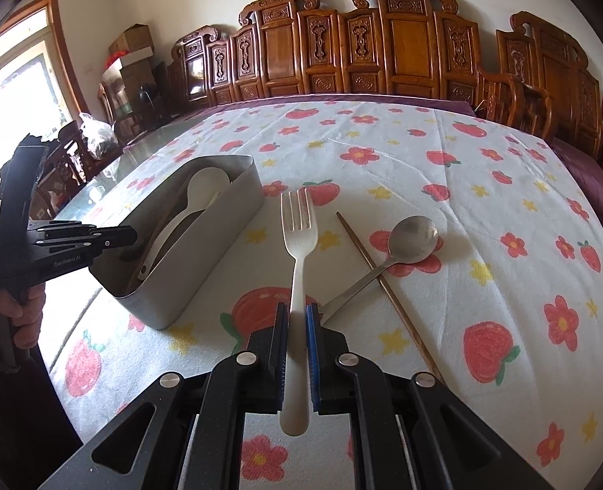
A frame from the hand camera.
Q: What is the true 3D distance from the point at (293, 241) to the point at (94, 330)? In cm, please. Number only.
A: 25.2
Q: Give me the range from the camera to the point at (268, 370). In cm, please. Number only.
A: 7.6
Q: how far behind the point at (293, 241), depth-wise, is the point at (325, 263)? In cm, please. Number only.
A: 4.8
Q: I'd like to know the distance between the point at (325, 263) and the point at (135, 145). In cm, please. Number only.
A: 97.6
Q: From the camera, how far is the point at (443, 164)? In cm, please. Number only.
A: 29.5
Q: Distance to the point at (135, 145) exceeds distance to the point at (392, 135) by how much? In cm, please. Number only.
A: 39.4
Q: How far away from the viewer does the point at (94, 330) sit? In cm, please. Number only.
A: 19.5
